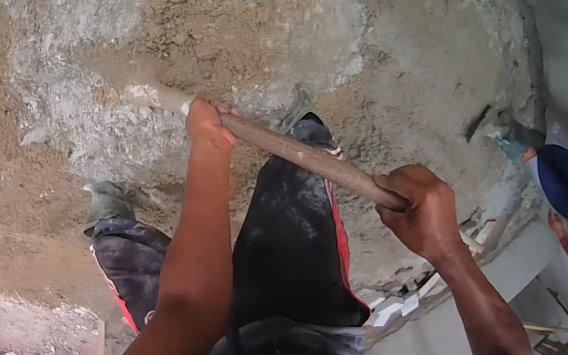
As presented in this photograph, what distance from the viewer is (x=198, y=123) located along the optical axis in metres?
0.450

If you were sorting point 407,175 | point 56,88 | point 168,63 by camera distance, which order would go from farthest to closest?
point 56,88 → point 168,63 → point 407,175

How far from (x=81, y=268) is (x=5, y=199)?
1.799ft

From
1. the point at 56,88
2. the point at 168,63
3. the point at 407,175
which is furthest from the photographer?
the point at 56,88

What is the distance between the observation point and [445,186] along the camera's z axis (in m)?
0.334

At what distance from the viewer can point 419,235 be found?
333mm

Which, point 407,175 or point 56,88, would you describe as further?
point 56,88

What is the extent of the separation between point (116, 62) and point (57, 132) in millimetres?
325

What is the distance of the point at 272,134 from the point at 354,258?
1.513m

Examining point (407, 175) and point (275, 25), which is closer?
point (407, 175)

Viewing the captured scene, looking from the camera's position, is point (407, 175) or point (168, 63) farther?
point (168, 63)

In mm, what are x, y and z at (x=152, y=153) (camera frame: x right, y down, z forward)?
(-309, -56, 687)

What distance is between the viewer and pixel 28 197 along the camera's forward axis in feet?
2.834

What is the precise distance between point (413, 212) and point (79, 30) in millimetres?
720

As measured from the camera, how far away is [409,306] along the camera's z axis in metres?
2.421

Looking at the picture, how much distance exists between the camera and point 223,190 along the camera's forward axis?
0.425 m

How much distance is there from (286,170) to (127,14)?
0.485 metres

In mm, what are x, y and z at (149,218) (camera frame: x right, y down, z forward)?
(-478, 150, 1038)

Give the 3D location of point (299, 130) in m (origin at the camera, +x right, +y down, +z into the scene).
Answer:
(0.039, -0.109, 0.734)

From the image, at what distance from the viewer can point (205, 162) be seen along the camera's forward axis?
16.64 inches

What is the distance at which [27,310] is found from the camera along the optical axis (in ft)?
4.461

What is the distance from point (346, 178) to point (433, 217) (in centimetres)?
13.3

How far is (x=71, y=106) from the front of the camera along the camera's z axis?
0.665 m
